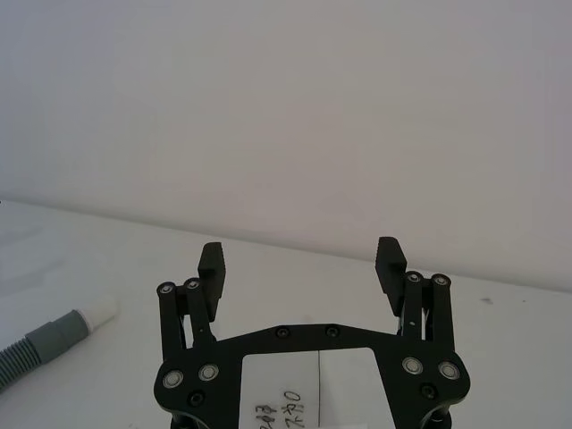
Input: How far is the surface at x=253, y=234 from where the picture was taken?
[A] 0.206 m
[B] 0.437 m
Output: B
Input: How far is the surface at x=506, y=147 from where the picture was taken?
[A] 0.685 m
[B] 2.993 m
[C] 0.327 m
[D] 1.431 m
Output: C
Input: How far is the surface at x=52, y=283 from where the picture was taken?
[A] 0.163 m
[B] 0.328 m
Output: B
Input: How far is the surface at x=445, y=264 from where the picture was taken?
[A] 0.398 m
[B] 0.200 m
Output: A
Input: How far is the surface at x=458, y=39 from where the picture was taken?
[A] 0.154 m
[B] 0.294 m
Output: B
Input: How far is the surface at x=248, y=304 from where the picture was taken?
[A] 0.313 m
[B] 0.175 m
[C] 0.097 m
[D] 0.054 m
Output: A
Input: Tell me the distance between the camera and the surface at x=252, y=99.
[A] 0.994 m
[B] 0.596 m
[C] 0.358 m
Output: C
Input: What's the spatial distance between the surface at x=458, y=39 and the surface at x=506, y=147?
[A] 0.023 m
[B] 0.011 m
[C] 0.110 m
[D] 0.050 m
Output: C
